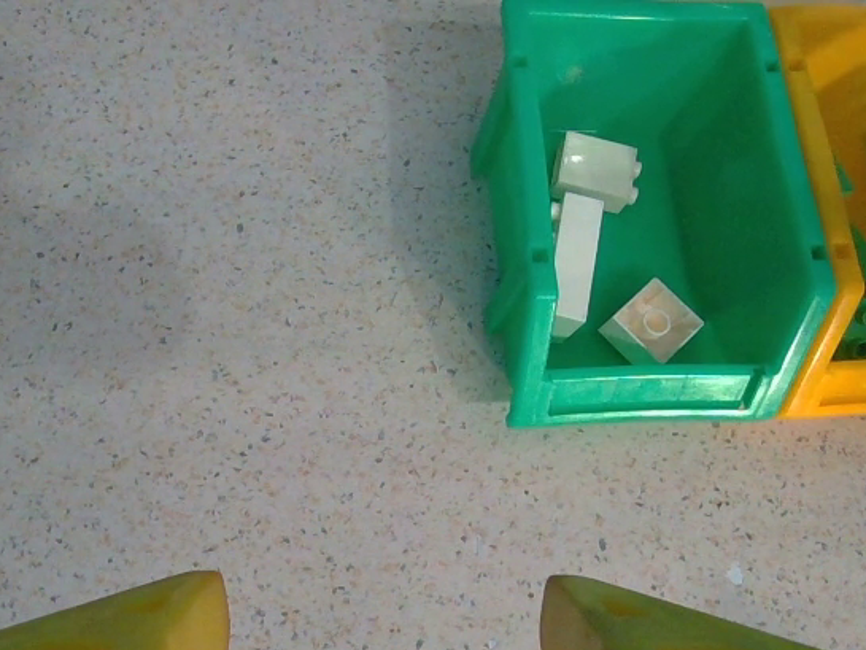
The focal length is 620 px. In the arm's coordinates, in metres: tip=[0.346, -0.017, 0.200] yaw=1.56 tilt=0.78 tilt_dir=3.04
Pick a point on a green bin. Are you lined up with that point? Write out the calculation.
Green bin: at (677, 80)
Spot straight below the gripper: (347, 585)
Gap right in the picture ≈ 0.160 m
Gap up in the picture ≈ 0.241 m
Picture right, in the arm's axes = (cos(yaw), sin(yaw)) = (cos(1.56), sin(1.56)) = (0.011, 1.000)
Picture up, in the arm's axes = (-sin(yaw), cos(yaw)) = (-1.000, 0.011)
Move = gap right × picture right + gap up × picture up = 0.160 × (0.011, 1.000) + 0.241 × (-1.000, 0.011) = (-0.239, 0.163) m
Target = tip + move = (0.346, -0.017) + (-0.239, 0.163) = (0.107, 0.146) m
Distance to move = √((-0.239)² + 0.163²) = 0.289 m
Lined up (within 0.02 m)? 0.289 ≥ 0.02, so no
